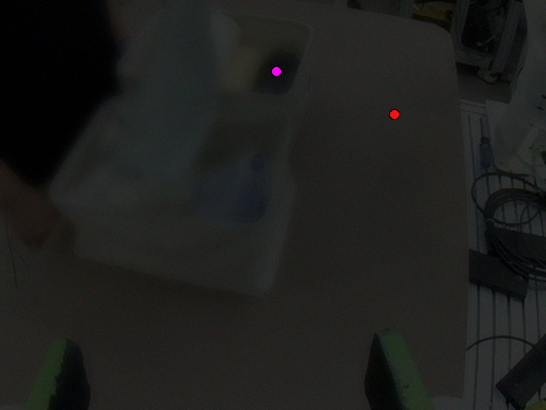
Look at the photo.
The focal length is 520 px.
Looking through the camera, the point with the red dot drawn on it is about 92 cm away.
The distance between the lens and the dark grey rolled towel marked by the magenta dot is 86 cm.
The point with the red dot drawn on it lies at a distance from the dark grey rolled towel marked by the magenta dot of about 23 cm.
